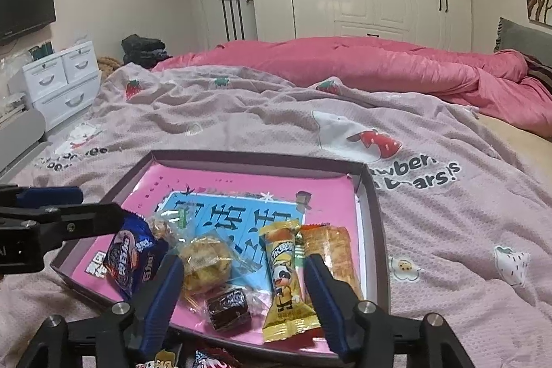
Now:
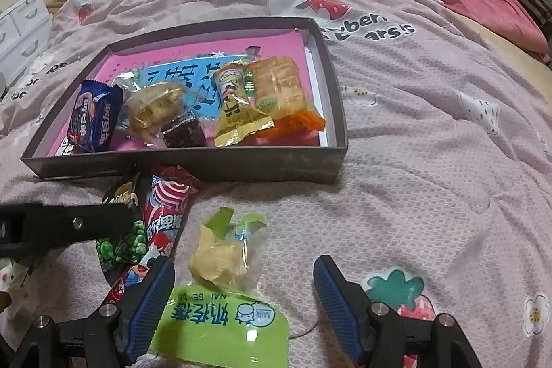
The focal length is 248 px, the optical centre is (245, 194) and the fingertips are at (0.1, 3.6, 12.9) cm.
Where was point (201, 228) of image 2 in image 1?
out of view
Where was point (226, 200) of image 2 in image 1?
out of view
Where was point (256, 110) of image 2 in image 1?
[307, 308]
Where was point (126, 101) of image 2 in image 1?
[170, 250]
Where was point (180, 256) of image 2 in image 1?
out of view
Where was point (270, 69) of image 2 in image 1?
[324, 245]
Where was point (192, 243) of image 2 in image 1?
out of view
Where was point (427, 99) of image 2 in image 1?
[466, 263]
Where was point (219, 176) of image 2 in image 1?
[261, 358]
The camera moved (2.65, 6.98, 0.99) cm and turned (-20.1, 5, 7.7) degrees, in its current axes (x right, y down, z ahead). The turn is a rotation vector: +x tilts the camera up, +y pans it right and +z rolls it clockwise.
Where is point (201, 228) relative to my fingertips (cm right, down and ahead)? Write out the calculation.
In image 1: out of view, so can't triangulate
Depth by eye ≈ 13.8 cm
Right of the camera = (x - centre x) · depth / focal length = (201 - 245) · 13.8 / 248 = -2.4 cm
Down from the camera = (y - centre y) · depth / focal length = (228 - 194) · 13.8 / 248 = 1.9 cm
From the fingertips = (right, down, depth) - fingertips = (-2.4, 1.9, 13.8) - (0.1, 3.6, 12.9) = (-2.5, -1.7, 0.9) cm
Between the fingers? maybe
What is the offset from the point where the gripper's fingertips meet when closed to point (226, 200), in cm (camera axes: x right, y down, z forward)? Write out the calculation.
In image 1: out of view, so can't triangulate
Depth by eye ≈ 16.3 cm
Right of the camera = (x - centre x) · depth / focal length = (226 - 245) · 16.3 / 248 = -1.2 cm
Down from the camera = (y - centre y) · depth / focal length = (200 - 194) · 16.3 / 248 = 0.4 cm
From the fingertips = (right, down, depth) - fingertips = (-1.2, 0.4, 16.3) - (0.1, 3.6, 12.9) = (-1.3, -3.2, 3.4) cm
Between the fingers? no
